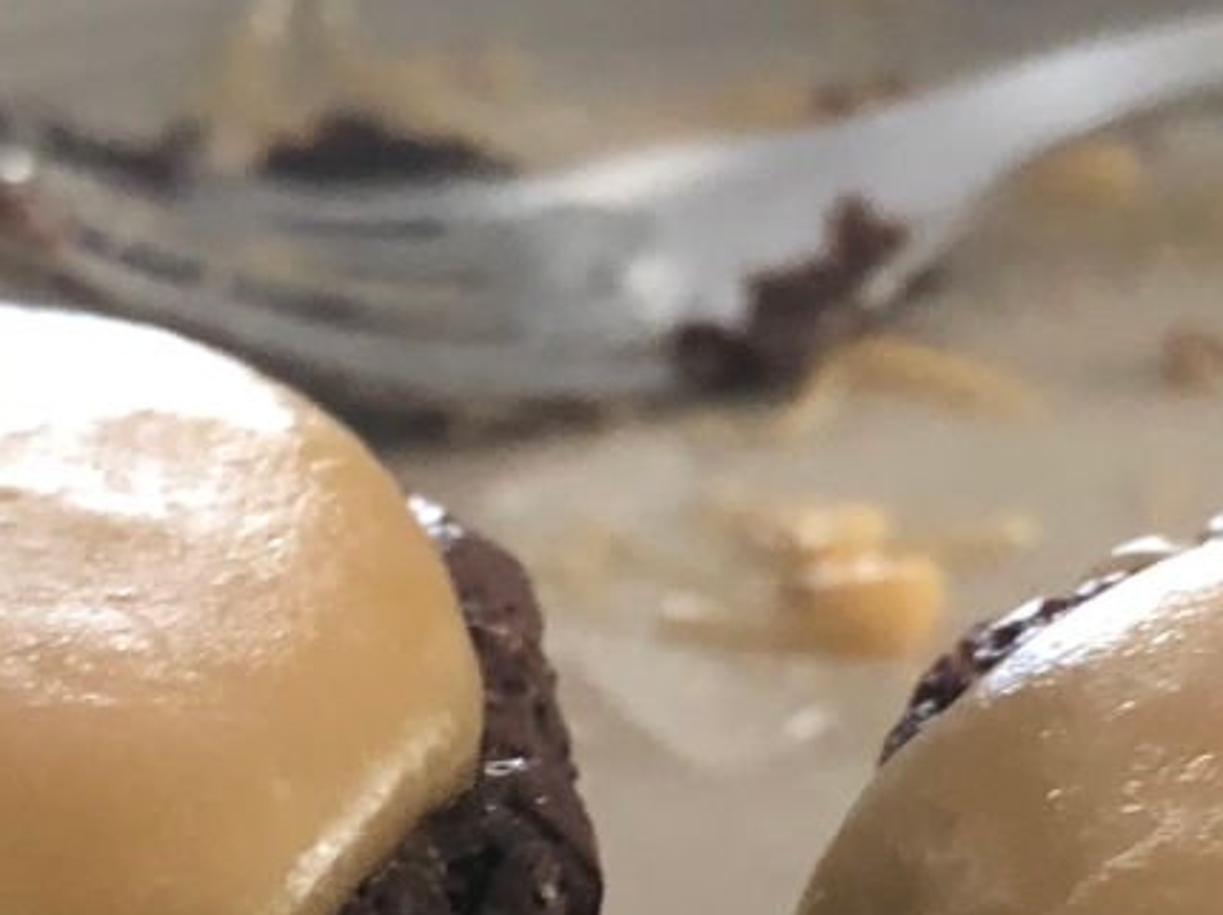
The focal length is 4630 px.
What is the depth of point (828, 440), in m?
0.249
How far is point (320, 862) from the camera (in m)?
0.172
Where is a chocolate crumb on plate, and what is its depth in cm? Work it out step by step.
Location: (793, 309)
Endpoints: (694, 386), (902, 223)
Span in pixels = sqrt((902 - 694)^2 + (386 - 223)^2) = 264 px
Real span ≈ 1.5 cm
Depth = focal length * real span / span in pixels = 4630 * 1.5 / 264 = 26.3 cm
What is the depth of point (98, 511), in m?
0.177
